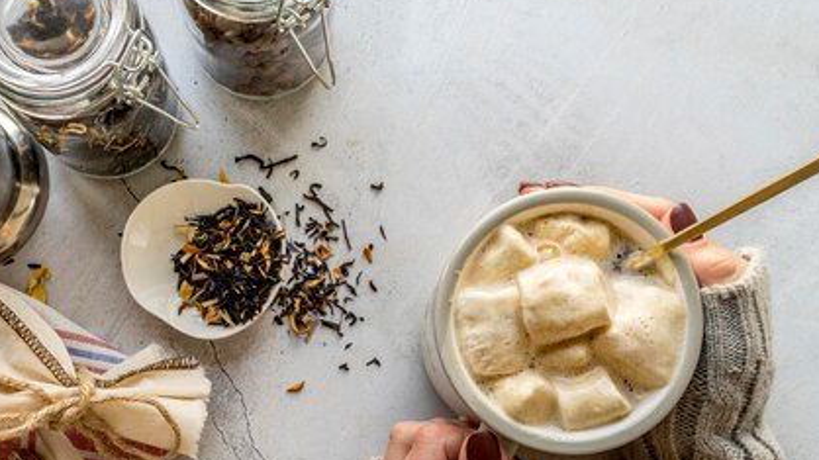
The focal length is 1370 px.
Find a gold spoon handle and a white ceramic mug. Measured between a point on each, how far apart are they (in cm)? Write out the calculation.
Gold spoon handle: at (747, 202), depth ≈ 49.1 cm
White ceramic mug: at (473, 392), depth ≈ 50.9 cm
Gap in the image plane ≈ 11.8 cm
Depth gap = 50.9 - 49.1 = 1.8 cm
Total distance = √(gap in the image plane² + depth gap²) = √(11.8² + 1.8²) = 11.9 cm
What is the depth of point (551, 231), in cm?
51.8
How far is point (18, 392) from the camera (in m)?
0.562
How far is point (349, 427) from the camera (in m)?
0.611
